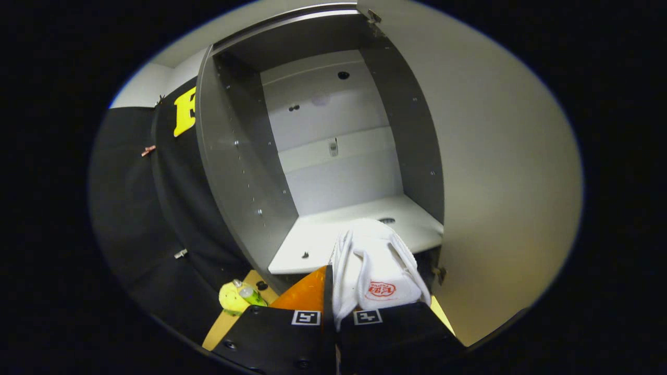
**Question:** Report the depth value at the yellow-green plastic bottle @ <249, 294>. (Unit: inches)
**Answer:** 15

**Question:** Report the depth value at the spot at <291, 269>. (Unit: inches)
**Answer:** 11

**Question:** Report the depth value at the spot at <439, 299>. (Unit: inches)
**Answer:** 11

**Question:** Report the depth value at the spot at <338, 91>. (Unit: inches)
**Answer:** 17

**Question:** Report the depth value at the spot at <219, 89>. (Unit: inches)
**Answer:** 9

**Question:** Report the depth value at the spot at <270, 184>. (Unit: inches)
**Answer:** 16

